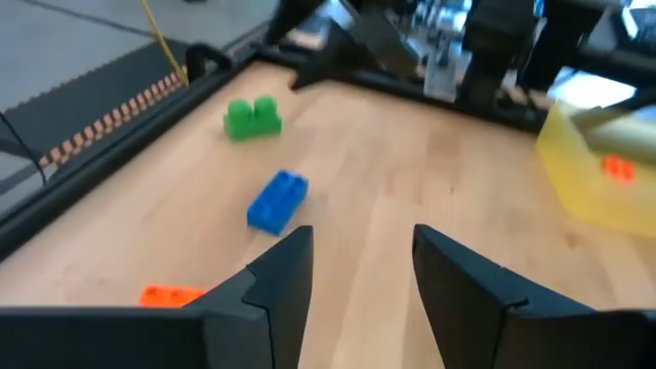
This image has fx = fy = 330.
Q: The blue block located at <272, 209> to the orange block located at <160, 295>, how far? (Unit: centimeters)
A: 11.0
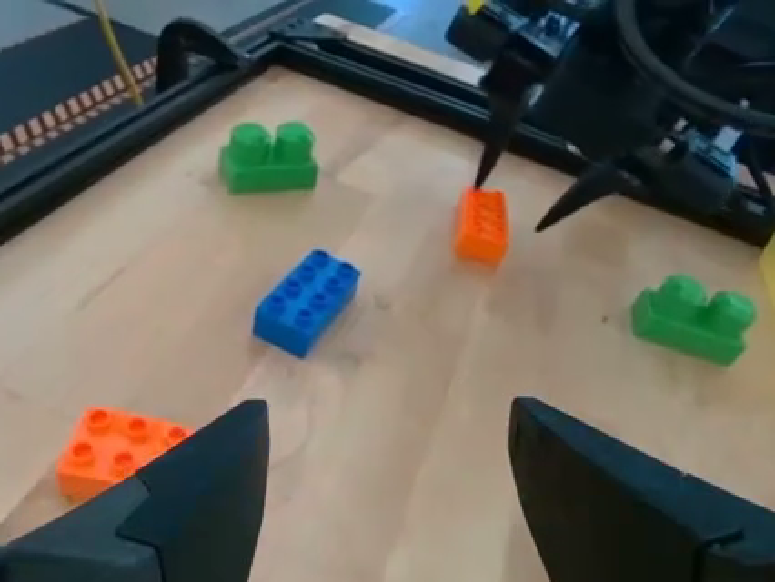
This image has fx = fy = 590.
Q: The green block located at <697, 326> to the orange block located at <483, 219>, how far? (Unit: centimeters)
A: 15.0
